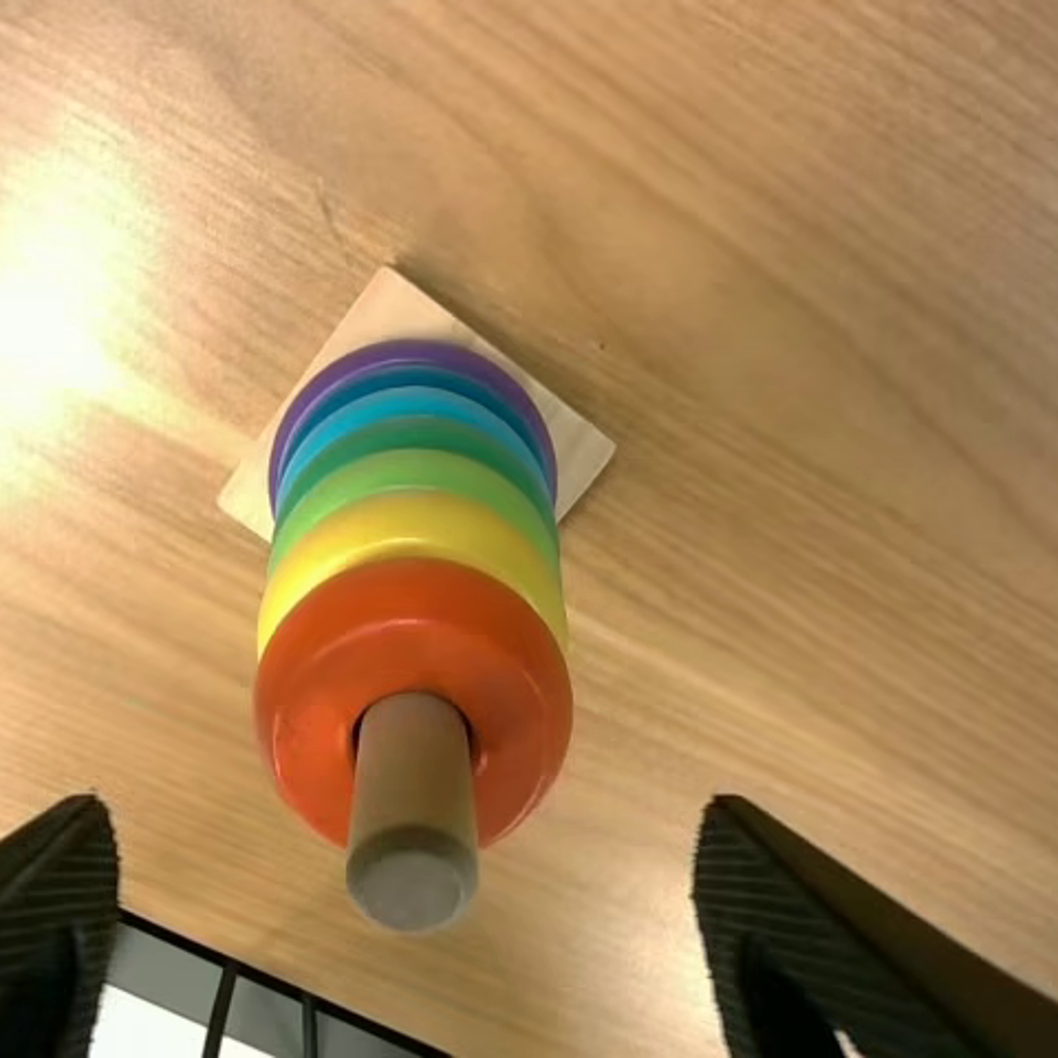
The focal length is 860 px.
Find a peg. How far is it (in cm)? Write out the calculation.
Pixel: (413, 772)
Endpoints: (351, 812), (474, 812)
Size in the image = 474 - 351 = 123 px
Real size: about 1.4 cm
Depth = focal length * real size / size in the image = 860 * 1.4 / 123 = 9.8 cm
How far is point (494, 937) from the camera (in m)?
0.32
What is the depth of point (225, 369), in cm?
25.5
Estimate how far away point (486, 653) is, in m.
0.12
